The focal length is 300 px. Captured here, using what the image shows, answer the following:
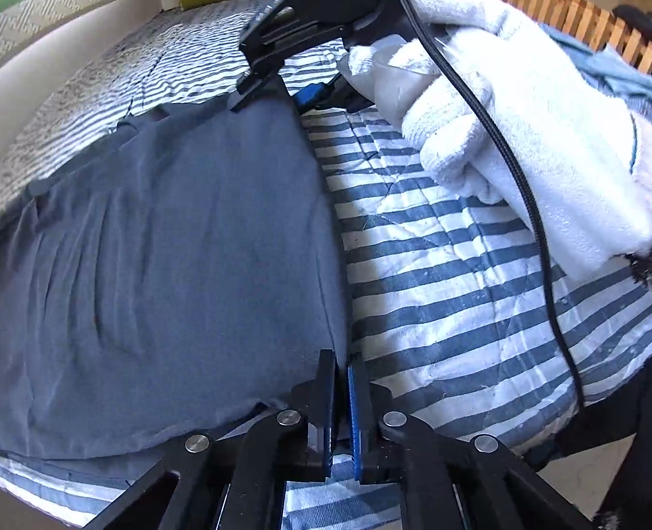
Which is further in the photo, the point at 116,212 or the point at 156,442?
the point at 116,212

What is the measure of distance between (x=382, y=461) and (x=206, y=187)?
0.17 meters

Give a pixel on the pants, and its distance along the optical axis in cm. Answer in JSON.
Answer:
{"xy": [156, 261], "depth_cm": 14.6}

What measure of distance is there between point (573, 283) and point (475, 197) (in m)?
0.09

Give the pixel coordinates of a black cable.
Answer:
(528, 202)

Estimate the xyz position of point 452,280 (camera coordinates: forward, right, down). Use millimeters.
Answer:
(149, 68, 8)

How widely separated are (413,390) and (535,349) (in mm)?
75

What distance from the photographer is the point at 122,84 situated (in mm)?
334

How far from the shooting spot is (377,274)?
15.2 centimetres

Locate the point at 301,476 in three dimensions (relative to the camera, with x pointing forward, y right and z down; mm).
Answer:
(61, -7, 53)

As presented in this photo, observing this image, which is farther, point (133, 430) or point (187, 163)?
point (187, 163)

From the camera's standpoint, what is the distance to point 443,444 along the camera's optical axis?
6.3 cm

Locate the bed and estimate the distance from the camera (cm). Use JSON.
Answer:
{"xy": [454, 300], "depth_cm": 14.3}

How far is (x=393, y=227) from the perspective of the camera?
0.17 m

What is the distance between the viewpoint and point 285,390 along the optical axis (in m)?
0.12

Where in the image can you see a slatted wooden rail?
(594, 20)

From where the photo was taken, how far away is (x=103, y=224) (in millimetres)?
159

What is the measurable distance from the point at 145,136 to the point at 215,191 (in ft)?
0.31

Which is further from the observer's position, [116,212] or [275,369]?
[116,212]

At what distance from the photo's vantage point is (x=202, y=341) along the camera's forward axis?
0.415 ft

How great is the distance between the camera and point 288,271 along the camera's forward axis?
14.5cm
